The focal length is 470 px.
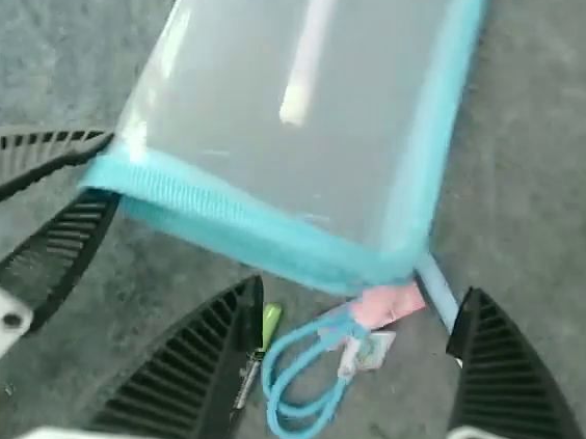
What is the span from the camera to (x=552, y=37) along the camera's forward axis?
258mm

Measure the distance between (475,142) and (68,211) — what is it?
0.209 metres

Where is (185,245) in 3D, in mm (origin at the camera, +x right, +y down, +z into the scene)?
(-59, 14, 260)

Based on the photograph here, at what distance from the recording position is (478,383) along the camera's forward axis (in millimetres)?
90

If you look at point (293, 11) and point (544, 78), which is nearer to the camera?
point (293, 11)

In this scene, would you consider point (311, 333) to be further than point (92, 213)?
Yes

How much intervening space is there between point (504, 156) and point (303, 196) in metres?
0.142

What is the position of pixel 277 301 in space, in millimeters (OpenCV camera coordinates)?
(-8, 46, 264)

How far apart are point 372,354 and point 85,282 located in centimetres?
16.5

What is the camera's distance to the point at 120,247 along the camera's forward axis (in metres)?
0.260

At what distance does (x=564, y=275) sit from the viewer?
269mm

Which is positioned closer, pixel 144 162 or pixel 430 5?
pixel 144 162

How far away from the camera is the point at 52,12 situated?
246 mm

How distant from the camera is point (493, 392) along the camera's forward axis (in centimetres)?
8.8

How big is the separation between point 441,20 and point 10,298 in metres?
0.217

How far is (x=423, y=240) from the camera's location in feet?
0.629

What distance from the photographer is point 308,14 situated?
205 mm

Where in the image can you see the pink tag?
(390, 305)
